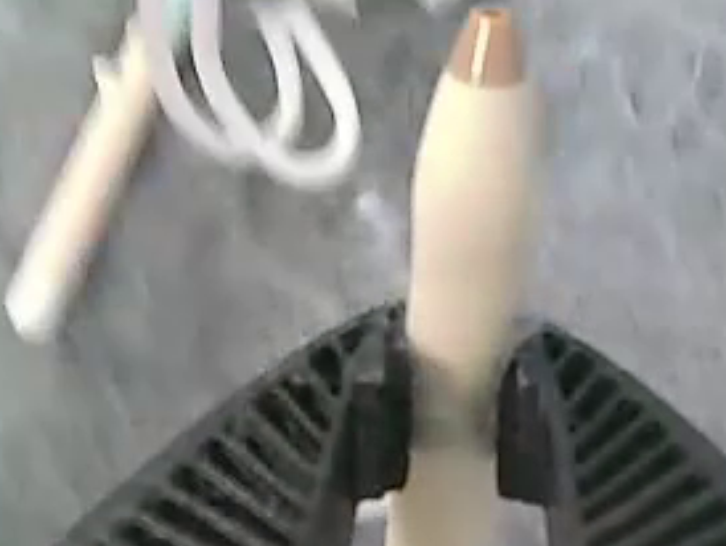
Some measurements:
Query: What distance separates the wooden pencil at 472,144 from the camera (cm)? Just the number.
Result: 11.6
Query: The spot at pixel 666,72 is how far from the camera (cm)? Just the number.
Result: 31.7
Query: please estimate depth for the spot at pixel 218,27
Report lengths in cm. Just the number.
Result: 34.2
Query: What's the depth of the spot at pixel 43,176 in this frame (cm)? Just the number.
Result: 34.5
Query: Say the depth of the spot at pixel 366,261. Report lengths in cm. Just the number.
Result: 32.6
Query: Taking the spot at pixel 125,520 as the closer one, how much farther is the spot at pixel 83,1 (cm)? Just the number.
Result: 24.6
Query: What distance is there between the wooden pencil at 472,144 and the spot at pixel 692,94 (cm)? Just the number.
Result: 21.7
